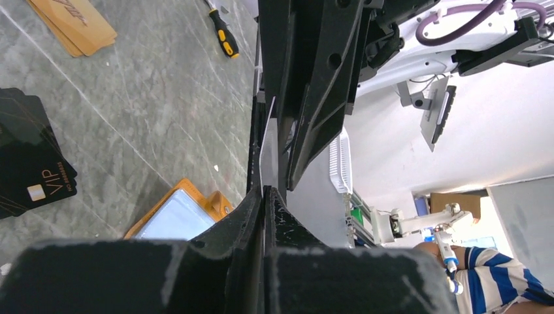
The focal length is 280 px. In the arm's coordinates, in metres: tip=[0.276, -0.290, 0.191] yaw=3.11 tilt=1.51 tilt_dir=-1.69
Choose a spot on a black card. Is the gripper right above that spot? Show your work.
Black card: at (37, 181)
Going straight down, the gripper lands at: (87, 242)
Offset right in the picture ≈ -0.052 m
Offset up in the picture ≈ 0.031 m
Picture right, in the arm's axes = (cos(yaw), sin(yaw)) = (cos(3.11), sin(3.11)) = (-1.000, 0.032)
Picture up, in the arm's axes = (-sin(yaw), cos(yaw)) = (-0.032, -1.000)
Move = offset right × picture right + offset up × picture up = -0.052 × (-1.000, 0.032) + 0.031 × (-0.032, -1.000) = (0.051, -0.033) m
New position = tip + move = (0.276, -0.290) + (0.051, -0.033) = (0.327, -0.323) m
Distance to move = √(0.051² + (-0.033)²) = 0.061 m
Lined up (within 0.02 m)? 0.061 ≥ 0.02, so no
